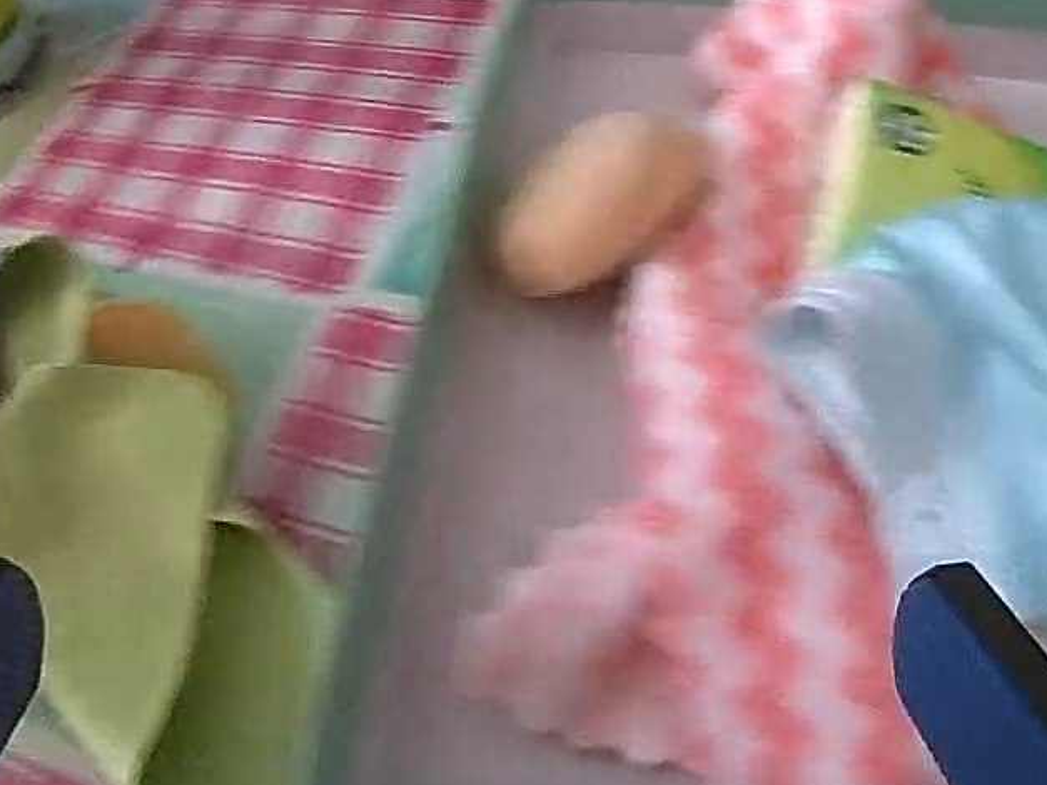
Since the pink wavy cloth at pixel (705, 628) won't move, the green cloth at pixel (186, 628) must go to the right in the image to meet it.
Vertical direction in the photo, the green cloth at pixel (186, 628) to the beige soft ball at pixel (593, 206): up.
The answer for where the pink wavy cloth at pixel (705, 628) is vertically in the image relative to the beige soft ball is down.
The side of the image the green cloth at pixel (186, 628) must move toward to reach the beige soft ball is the right.
